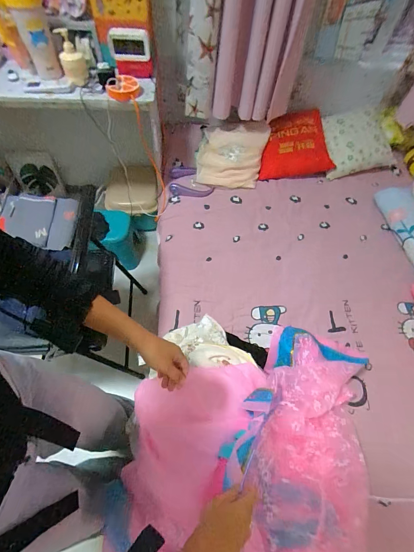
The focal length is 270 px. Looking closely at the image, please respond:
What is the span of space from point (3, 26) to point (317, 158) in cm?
134.8

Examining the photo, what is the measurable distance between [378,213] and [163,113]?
1149 mm

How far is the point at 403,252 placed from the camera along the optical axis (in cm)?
118.1

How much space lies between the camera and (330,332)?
99.6cm

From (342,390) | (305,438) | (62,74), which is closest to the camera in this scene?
(305,438)

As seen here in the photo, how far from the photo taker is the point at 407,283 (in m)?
1.111

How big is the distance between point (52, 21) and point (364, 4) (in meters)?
1.837

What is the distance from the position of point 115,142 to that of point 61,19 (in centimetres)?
40.6

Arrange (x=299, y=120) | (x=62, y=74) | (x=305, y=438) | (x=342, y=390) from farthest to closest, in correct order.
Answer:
(x=299, y=120)
(x=62, y=74)
(x=342, y=390)
(x=305, y=438)

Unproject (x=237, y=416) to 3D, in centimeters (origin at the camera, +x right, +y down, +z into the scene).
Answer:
(7.4, 33.7, 65.3)

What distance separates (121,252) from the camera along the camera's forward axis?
1.544 metres

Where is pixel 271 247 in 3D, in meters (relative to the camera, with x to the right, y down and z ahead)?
(0.278, -0.122, 1.179)

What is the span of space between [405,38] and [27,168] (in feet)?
6.621

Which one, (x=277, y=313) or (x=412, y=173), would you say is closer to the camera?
(x=277, y=313)

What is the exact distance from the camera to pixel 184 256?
1.172 metres

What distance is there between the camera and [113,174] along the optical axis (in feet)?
4.593

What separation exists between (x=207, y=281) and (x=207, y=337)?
10.80 inches

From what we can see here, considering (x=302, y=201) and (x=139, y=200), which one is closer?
(x=302, y=201)

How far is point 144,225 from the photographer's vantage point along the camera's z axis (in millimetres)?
1607

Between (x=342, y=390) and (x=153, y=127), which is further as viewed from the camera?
(x=153, y=127)

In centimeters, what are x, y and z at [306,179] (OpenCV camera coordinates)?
(49.9, -48.4, 137.4)

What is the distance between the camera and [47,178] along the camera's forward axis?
1.645 meters

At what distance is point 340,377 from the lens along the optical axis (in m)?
0.822
